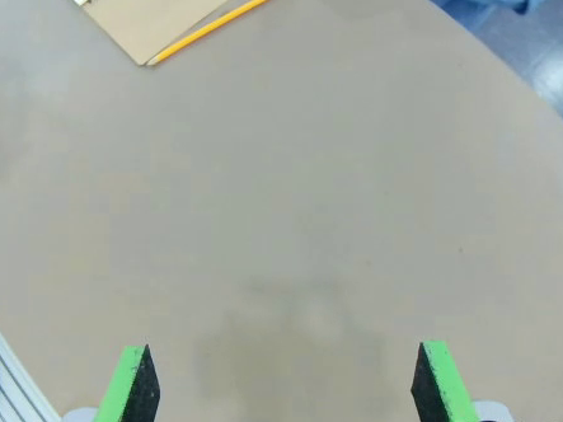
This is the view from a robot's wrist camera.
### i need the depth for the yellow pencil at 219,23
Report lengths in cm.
47.5 cm

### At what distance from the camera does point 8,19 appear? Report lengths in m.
0.506 m

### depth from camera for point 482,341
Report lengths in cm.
39.0 cm

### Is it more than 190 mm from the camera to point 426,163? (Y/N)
Y

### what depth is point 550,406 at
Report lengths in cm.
36.9 cm

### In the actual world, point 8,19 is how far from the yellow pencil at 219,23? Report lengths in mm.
303 mm

